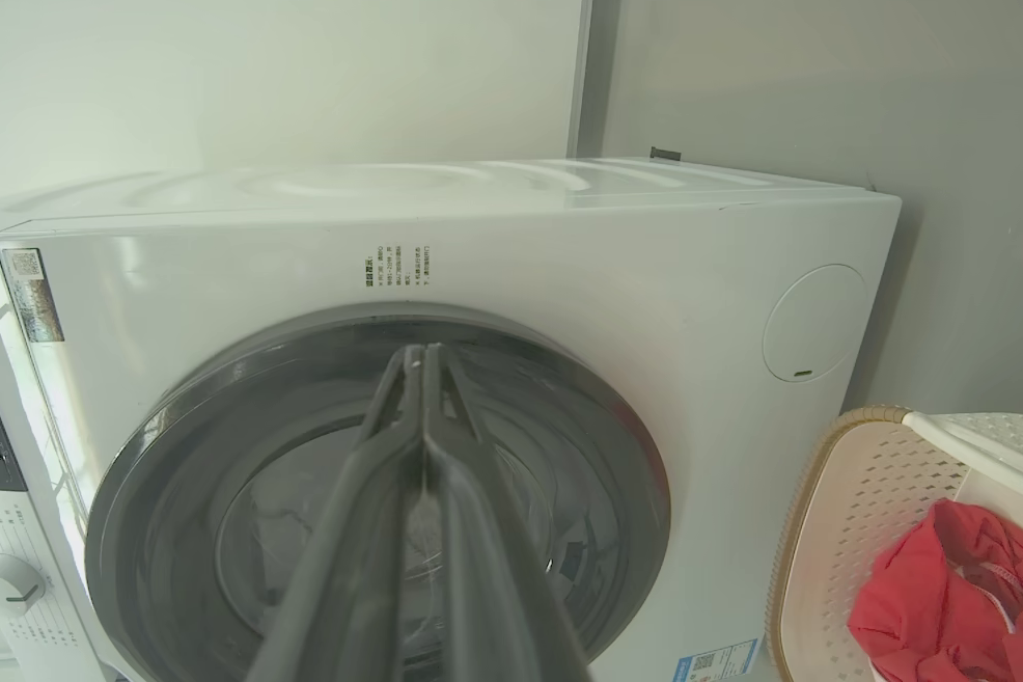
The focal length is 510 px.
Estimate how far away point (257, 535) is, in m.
0.463
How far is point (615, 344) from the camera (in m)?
0.428
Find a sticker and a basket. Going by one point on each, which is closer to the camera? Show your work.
Sticker: pixel (397, 265), depth ≈ 37.5 cm
Basket: pixel (1011, 478), depth ≈ 25.7 cm
Compare the depths: 25.7 < 37.5
Closer: basket
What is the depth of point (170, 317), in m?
0.365
